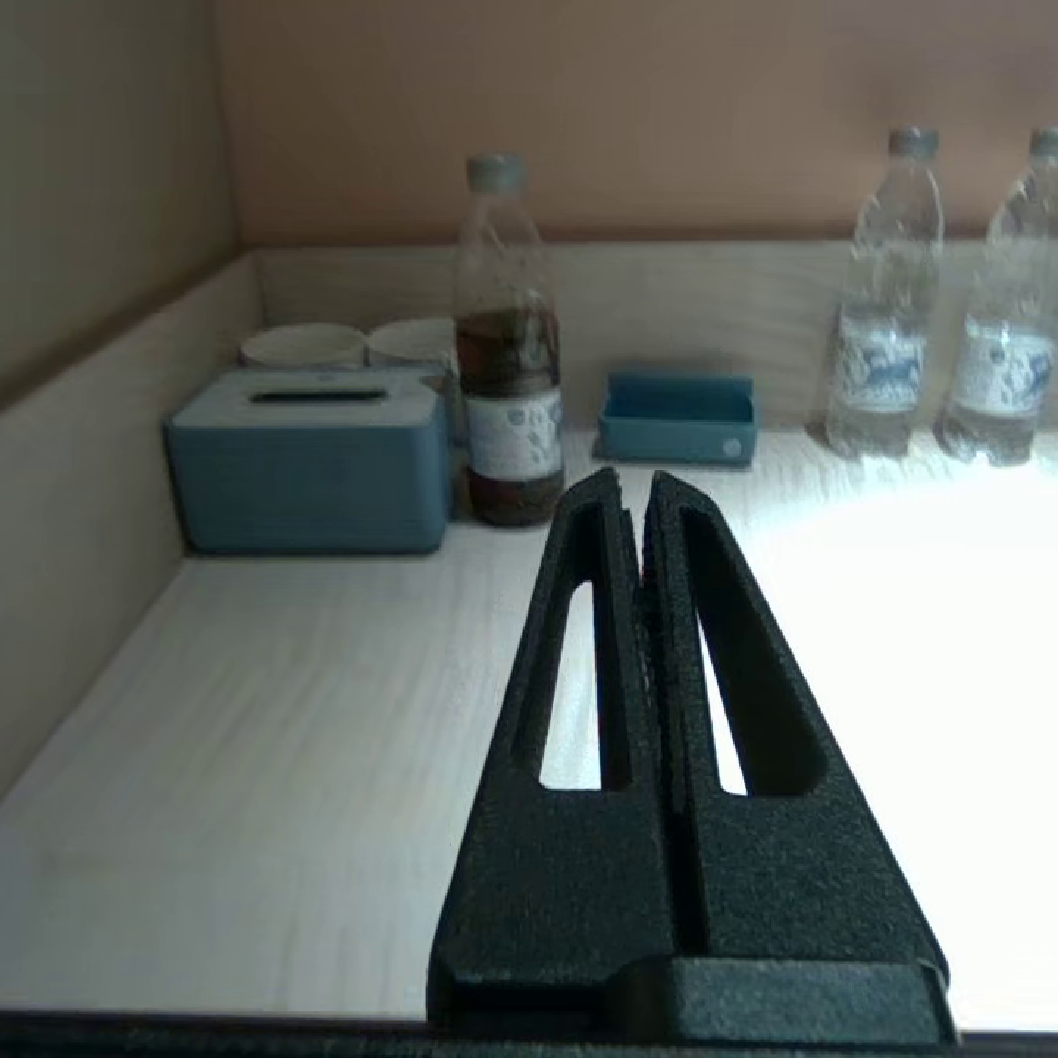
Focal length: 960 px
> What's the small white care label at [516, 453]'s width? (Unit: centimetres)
roughly 5.8 cm
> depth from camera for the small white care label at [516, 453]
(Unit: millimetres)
Depth: 607 mm.
